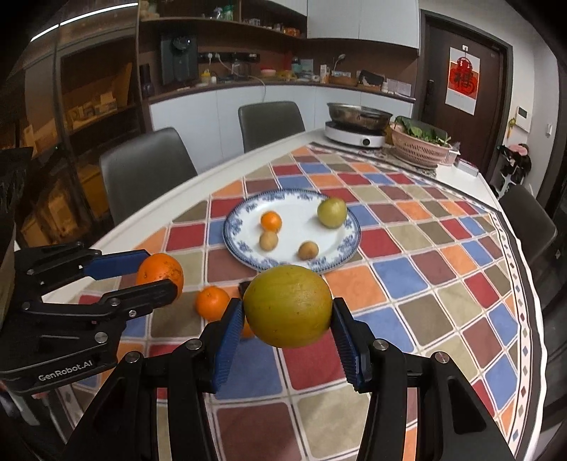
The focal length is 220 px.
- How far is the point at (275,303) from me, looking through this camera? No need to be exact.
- 4 inches
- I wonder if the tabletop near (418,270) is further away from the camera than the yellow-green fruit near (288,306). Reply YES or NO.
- YES
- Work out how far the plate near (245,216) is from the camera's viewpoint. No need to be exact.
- 14 inches
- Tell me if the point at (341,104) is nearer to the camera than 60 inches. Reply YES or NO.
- YES
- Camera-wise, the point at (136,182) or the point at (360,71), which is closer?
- the point at (136,182)
